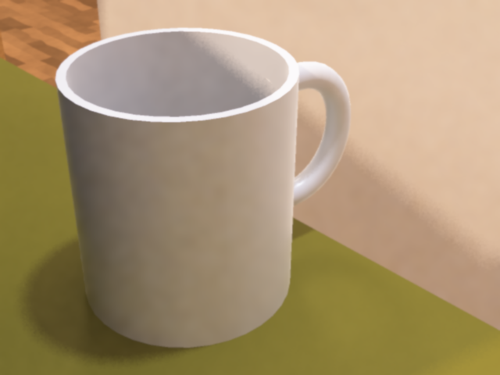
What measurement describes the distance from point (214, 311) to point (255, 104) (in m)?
0.072

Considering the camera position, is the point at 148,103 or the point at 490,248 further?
the point at 490,248

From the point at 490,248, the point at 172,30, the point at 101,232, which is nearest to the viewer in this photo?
the point at 101,232

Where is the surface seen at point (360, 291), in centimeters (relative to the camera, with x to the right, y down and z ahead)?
(4.1, 3.9, 27.1)

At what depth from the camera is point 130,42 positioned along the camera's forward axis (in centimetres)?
26.1

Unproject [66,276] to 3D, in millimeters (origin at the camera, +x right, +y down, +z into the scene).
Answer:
(-70, 34, 278)

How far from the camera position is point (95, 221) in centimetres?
23.1

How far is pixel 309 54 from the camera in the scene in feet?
1.913

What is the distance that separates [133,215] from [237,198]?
0.104 feet

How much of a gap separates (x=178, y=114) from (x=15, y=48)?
100.21 inches

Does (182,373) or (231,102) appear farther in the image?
(231,102)

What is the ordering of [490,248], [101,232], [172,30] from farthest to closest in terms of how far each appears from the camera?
[490,248] → [172,30] → [101,232]

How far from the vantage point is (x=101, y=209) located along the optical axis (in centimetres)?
22.6

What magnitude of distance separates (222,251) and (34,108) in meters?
0.217

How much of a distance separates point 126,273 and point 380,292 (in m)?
0.096

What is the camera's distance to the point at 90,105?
211 mm

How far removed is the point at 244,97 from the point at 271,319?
0.268ft

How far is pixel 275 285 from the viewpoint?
25.4 cm

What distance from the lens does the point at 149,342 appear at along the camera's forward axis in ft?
0.808

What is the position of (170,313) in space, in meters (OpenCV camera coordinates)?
(-0.026, 0.041, 0.238)

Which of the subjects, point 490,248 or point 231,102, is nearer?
point 231,102

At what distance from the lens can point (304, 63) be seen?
0.265 metres

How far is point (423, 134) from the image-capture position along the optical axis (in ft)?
1.741
